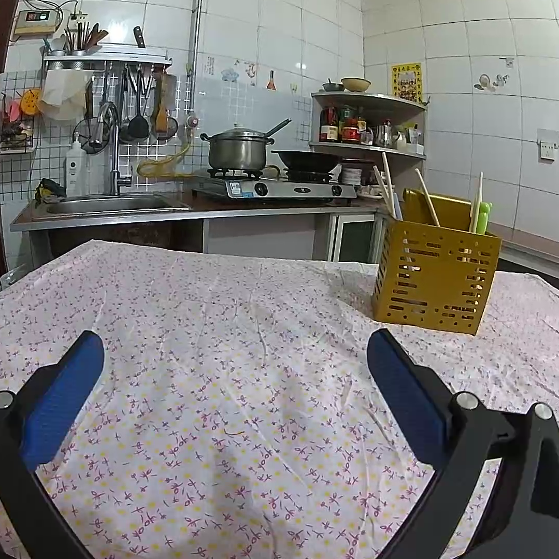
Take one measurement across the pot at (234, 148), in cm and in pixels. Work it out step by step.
Actual size ≈ 17.5 cm
Opposite edges: (245, 128), (251, 170)
Size in the image = √((251 − 245)² + (170 − 128)²) = 42 px
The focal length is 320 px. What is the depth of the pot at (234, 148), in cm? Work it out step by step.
Depth = focal length × actual size ÷ size in the image = 320 × 17.5 ÷ 42 = 133.3 cm
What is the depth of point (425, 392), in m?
0.069
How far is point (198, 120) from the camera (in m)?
1.431
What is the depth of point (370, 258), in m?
1.533
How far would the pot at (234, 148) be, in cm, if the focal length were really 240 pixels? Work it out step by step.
Depth = focal length × actual size ÷ size in the image = 240 × 17.5 ÷ 42 = 100.0 cm
